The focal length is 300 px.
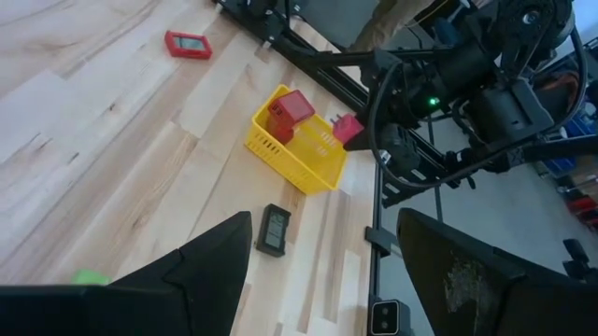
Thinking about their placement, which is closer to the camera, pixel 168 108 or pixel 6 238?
pixel 6 238

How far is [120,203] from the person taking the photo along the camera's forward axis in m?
0.31

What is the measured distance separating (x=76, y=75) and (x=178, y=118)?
120mm

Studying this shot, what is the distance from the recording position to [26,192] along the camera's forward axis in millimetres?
270

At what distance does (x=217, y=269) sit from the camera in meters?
0.07

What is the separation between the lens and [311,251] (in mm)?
428

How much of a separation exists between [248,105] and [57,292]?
47.7 centimetres

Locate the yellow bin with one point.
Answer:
[297, 153]

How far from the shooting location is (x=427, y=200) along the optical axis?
93.36 inches

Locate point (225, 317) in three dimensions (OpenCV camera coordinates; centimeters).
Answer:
(-2.0, 3.9, 7.9)

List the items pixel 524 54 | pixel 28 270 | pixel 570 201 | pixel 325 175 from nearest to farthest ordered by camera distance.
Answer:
pixel 28 270
pixel 524 54
pixel 325 175
pixel 570 201

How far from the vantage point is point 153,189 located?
33.9 cm

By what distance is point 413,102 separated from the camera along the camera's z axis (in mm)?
367

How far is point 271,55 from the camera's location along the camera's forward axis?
0.60m

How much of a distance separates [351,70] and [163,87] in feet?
1.61

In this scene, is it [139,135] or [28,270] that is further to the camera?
[139,135]

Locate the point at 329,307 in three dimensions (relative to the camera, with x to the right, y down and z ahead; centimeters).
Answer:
(3.8, 18.2, 40.2)

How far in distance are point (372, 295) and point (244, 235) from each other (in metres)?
0.41

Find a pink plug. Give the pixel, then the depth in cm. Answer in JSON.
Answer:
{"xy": [347, 130], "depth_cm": 43.5}
